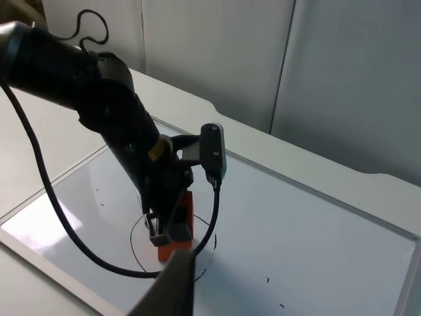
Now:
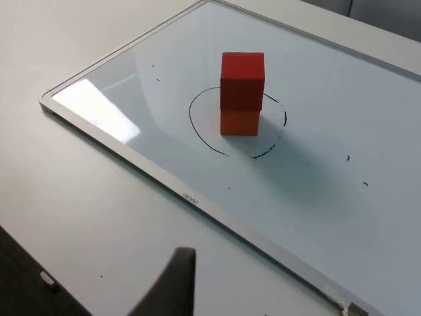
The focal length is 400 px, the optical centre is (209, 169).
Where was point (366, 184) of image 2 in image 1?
[282, 306]
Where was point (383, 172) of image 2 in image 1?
[296, 293]
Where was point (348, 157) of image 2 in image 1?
[268, 279]
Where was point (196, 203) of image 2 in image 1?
out of view
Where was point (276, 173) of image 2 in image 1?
[207, 299]
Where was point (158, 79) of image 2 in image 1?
[102, 204]
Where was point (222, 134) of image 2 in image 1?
[159, 260]
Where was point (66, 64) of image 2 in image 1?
[15, 188]
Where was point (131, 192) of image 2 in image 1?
out of view
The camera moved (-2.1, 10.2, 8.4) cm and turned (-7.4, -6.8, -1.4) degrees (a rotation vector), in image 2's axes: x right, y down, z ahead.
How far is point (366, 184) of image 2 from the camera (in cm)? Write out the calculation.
Match in image 1: (282, 306)
Lens distortion: small
Without the rotation = (282, 306) rotated by (7.4, 6.8, 1.4) degrees = (326, 256)
Disparity in y = 256 − 184 = 72 px
Pixels from centre = 256 − 169 = 87 px
Depth = (focal length × move down − pixels from centre × move ahead) ÷ disparity = (400 × 10.2 − 87 × 8.4) ÷ 72 = (4080 − 730.8) ÷ 72 = 3349.2 ÷ 72 = 46.5 cm
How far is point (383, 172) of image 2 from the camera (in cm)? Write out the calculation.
Match in image 1: (296, 293)
Lens distortion: small
Without the rotation = (296, 293) rotated by (7.4, 6.8, 1.4) degrees = (341, 244)
Disparity in y = 244 − 172 = 72 px
Pixels from centre = 244 − 169 = 75 px
Depth = (focal length × move down − pixels from centre × move ahead) ÷ disparity = (400 × 10.2 − 75 × 8.4) ÷ 72 = (4080 − 630) ÷ 72 = 3450 ÷ 72 = 47.9 cm
